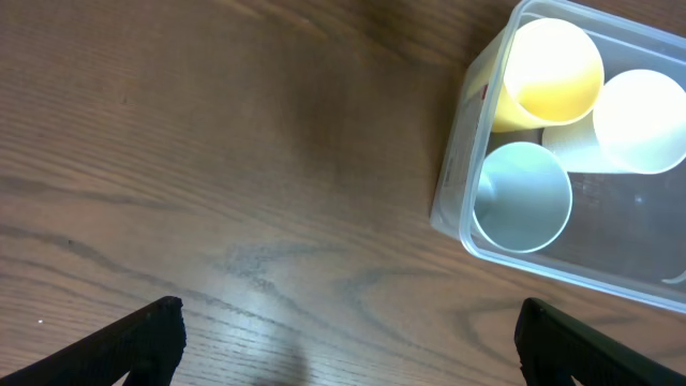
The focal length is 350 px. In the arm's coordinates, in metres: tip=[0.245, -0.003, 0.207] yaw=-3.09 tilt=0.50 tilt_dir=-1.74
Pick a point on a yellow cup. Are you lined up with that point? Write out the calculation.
Yellow cup: pixel (553, 78)
Going straight down, the gripper lands at: (315, 239)
Error right in the picture: about 0.181 m
Error up in the picture: about 0.132 m
Picture right, in the arm's axes = (cos(yaw), sin(yaw)) = (cos(-3.09), sin(-3.09)) = (-0.999, -0.052)
Picture up, in the arm's axes = (-sin(yaw), cos(yaw)) = (0.052, -0.999)
Move = error right * picture right + error up * picture up = 0.181 * (-0.999, -0.052) + 0.132 * (0.052, -0.999) = (-0.174, -0.141) m
Target = tip + move = (0.245, -0.003) + (-0.174, -0.141) = (0.071, -0.144) m
Distance to move = sqrt((-0.174)^2 + (-0.141)^2) = 0.224 m
Lined up (within 0.02 m)? 0.224 >= 0.02, so no
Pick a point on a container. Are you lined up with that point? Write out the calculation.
Container: pixel (615, 253)
Going straight down, the gripper lands at: (315, 239)
Error right in the picture: about 0.296 m
Error up in the picture: about -0.014 m
Picture right, in the arm's axes = (cos(yaw), sin(yaw)) = (cos(-3.09), sin(-3.09)) = (-0.999, -0.052)
Picture up, in the arm's axes = (-sin(yaw), cos(yaw)) = (0.052, -0.999)
Move = error right * picture right + error up * picture up = 0.296 * (-0.999, -0.052) + (-0.014) * (0.052, -0.999) = (-0.296, -0.001) m
Target = tip + move = (0.245, -0.003) + (-0.296, -0.001) = (-0.051, -0.004) m
Distance to move = sqrt((-0.296)^2 + (-0.001)^2) = 0.296 m
Lined up (within 0.02 m)? 0.296 >= 0.02, so no
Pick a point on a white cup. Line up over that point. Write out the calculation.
White cup: pixel (627, 139)
Going straight down, the gripper lands at: (315, 239)
Error right in the picture: about 0.222 m
Error up in the picture: about 0.081 m
Picture right, in the arm's axes = (cos(yaw), sin(yaw)) = (cos(-3.09), sin(-3.09)) = (-0.999, -0.052)
Picture up, in the arm's axes = (-sin(yaw), cos(yaw)) = (0.052, -0.999)
Move = error right * picture right + error up * picture up = 0.222 * (-0.999, -0.052) + 0.081 * (0.052, -0.999) = (-0.218, -0.092) m
Target = tip + move = (0.245, -0.003) + (-0.218, -0.092) = (0.027, -0.095) m
Distance to move = sqrt((-0.218)^2 + (-0.092)^2) = 0.237 m
Already lined up (within 0.02 m)? 0.237 >= 0.02, so no
